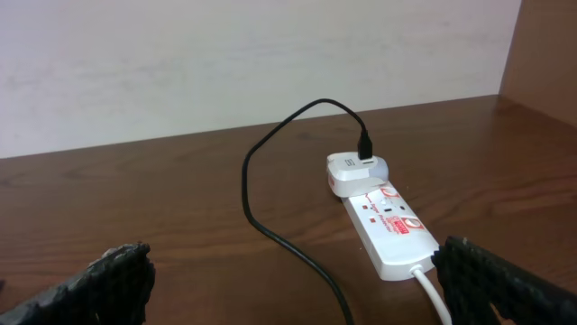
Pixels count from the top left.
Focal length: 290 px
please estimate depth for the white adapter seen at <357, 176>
about 33.4 cm
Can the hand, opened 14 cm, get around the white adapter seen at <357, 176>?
yes
